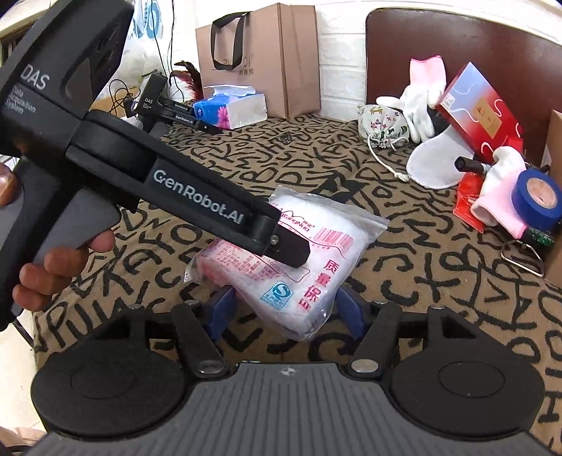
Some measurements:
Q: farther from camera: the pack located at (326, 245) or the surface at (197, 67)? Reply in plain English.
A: It would be the surface at (197, 67).
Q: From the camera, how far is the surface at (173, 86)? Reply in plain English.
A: Roughly 89.8 cm.
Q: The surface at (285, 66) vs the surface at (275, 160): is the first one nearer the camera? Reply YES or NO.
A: NO
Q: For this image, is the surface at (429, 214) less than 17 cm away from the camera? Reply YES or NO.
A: NO
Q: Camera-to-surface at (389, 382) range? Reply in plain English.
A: About 5.0 cm.
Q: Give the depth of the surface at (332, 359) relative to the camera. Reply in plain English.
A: Depth: 13.0 cm.
